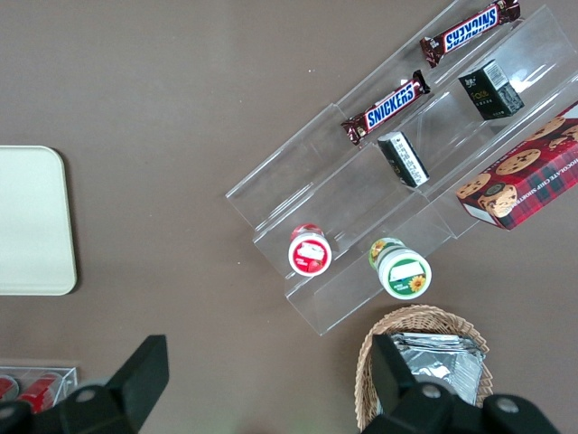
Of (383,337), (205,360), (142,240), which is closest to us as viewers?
(383,337)

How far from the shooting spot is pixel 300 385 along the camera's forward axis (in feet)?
2.184

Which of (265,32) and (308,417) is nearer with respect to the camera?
(265,32)

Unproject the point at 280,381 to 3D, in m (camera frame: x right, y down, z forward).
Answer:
(-0.026, 0.308, 0.665)

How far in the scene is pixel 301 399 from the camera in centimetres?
67.0

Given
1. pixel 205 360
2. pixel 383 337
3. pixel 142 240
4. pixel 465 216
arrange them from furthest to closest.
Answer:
pixel 205 360
pixel 142 240
pixel 465 216
pixel 383 337

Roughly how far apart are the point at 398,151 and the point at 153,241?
16.77 inches

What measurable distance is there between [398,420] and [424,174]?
38.4 centimetres

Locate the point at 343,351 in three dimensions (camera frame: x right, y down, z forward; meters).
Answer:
(0.090, 0.251, 0.657)

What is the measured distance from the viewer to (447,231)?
50.5 cm

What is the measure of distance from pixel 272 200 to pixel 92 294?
0.358 m

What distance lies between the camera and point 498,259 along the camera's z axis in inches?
24.86

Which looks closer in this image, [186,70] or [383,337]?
[383,337]

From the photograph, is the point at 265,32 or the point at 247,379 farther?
the point at 247,379

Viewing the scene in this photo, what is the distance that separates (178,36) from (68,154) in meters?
0.257

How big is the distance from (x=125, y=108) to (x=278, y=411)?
1.958ft

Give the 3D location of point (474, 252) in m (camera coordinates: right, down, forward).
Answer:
(0.314, 0.067, 0.628)

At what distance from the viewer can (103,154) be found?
0.582 metres

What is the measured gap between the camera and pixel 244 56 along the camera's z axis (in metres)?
0.555

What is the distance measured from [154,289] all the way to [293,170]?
1.052ft

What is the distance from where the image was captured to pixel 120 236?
61.0cm

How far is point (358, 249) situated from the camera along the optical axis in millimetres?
611

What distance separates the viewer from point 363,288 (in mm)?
562
